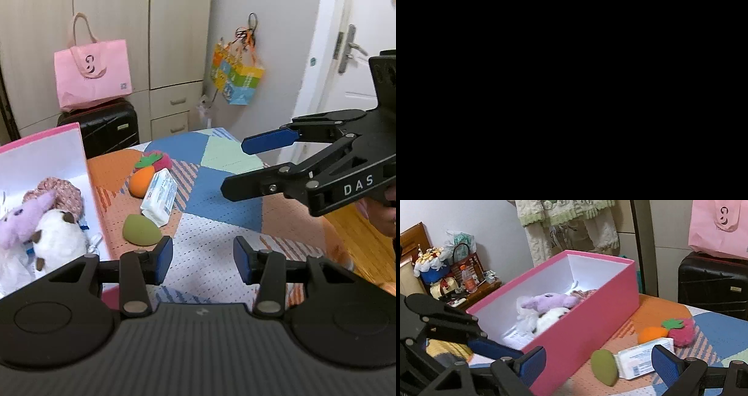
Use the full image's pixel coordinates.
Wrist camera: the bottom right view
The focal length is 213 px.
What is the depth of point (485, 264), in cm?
141.5
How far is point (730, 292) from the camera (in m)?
0.756
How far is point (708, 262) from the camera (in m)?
0.821
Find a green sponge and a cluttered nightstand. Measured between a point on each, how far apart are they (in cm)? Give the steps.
Green sponge: at (604, 367), depth ~ 30.9 cm
Cluttered nightstand: at (459, 280), depth ~ 113.2 cm
Offset in the image plane ~ 91.8 cm
Depth offset = 113.2 - 30.9 = 82.3 cm
Total distance = sqrt(offset in the image plane**2 + depth offset**2) = sqrt(91.8**2 + 82.3**2) = 123.3 cm
